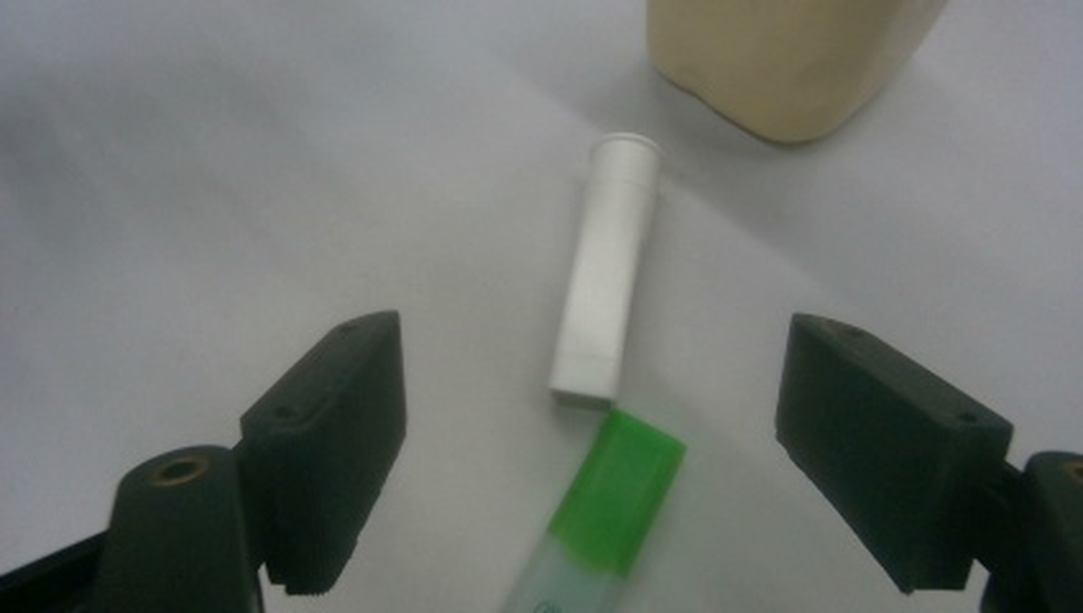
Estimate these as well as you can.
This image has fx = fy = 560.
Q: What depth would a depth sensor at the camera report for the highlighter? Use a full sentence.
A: Seen from the camera, the highlighter lies at a depth of 6.1 inches.
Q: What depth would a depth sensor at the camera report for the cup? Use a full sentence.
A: Seen from the camera, the cup lies at a depth of 6.7 inches.
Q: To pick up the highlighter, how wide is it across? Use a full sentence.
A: Edge to edge, the highlighter spans 0.7 inches.
